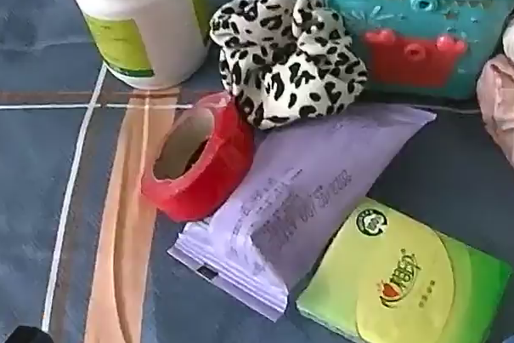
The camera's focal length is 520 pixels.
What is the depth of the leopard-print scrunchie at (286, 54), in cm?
20.1
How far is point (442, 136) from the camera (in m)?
0.220
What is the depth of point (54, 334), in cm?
19.7
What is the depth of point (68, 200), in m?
0.226
